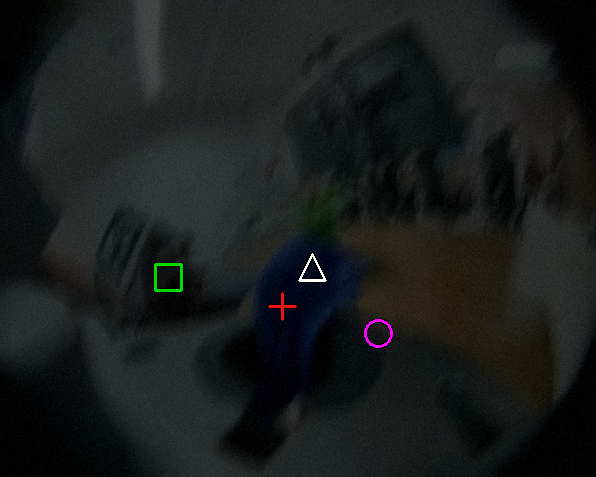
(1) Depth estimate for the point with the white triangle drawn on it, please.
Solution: 78 mm
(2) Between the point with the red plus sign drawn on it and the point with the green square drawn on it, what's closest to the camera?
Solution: The point with the red plus sign drawn on it
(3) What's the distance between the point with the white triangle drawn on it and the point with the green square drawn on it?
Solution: 140 mm
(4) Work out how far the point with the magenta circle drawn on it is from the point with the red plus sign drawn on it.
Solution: 56 mm
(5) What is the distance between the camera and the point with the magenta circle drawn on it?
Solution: 58 mm
